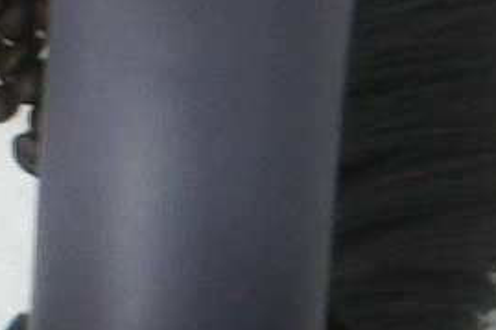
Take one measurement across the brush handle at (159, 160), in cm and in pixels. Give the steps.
True size ≈ 2.8 cm
Edge pixels: (43, 154), (334, 170)
Apparent size = √((334 - 43)² + (170 - 154)²) = 291 px
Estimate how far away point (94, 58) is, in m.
0.083
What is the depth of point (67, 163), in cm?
8.5
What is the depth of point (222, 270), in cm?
8.1
